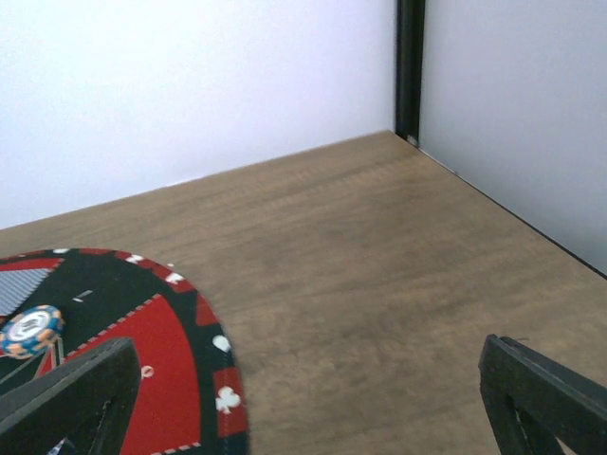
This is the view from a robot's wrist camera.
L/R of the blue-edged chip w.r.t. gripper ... left
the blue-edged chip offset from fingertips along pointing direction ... 13.7 cm
